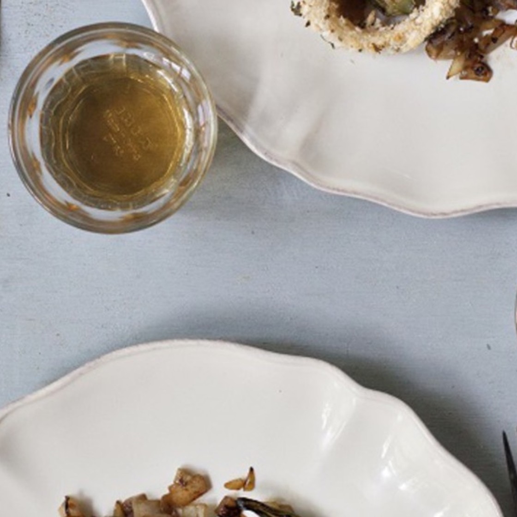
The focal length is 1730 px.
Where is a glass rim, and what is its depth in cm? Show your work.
Location: (38, 72)
Edge pixels: (63, 33), (149, 224)
Span in pixels = sqrt((149 - 63)^2 + (224 - 33)^2) = 209 px
True span: about 8.3 cm
Distance from the camera = focal length * true span / span in pixels = 1730 * 8.3 / 209 = 68.7 cm
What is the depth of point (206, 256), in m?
0.715
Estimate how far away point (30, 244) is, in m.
0.714
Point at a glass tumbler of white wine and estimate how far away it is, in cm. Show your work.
Location: (112, 128)
Edge pixels: (111, 23), (112, 231)
Span in pixels = sqrt((112 - 111)^2 + (231 - 23)^2) = 208 px
True span: about 8.3 cm
Distance from the camera = focal length * true span / span in pixels = 1730 * 8.3 / 208 = 69.0 cm
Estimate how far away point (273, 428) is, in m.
0.703
